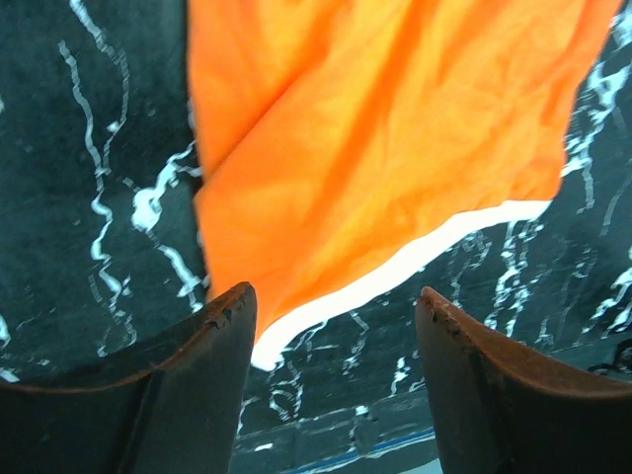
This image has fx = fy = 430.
How far from the camera would you say the point at x=65, y=99 is?

0.162 m

How far from the camera would you say the point at x=276, y=97 is?

0.174 m

How far from the camera would you say the point at x=367, y=348 is?

0.294 m

How far from the camera would you say the point at x=440, y=367 is?

0.105 m

How far from the camera would you say the point at x=19, y=240 is?

0.184 m

How far from the camera would you say the point at x=335, y=68 is?

0.170 m

